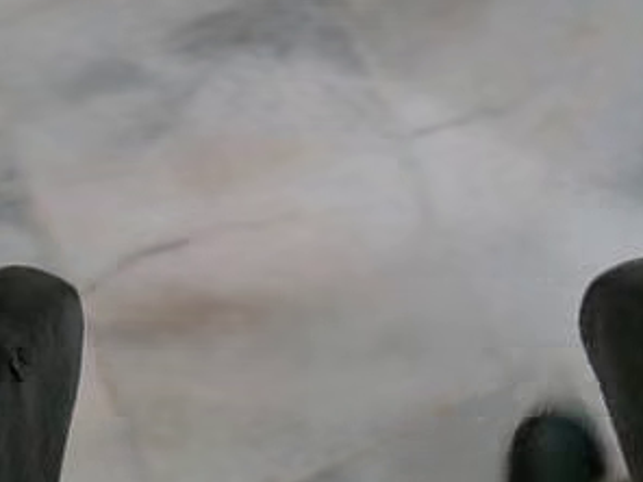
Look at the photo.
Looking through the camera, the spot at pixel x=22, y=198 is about 27.0 inches away.
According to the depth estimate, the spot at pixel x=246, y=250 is 26.0 inches from the camera.
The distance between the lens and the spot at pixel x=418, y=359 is 25.0 inches.
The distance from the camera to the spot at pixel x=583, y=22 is 25.4 inches.
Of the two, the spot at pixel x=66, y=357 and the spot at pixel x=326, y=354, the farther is the spot at pixel x=326, y=354.
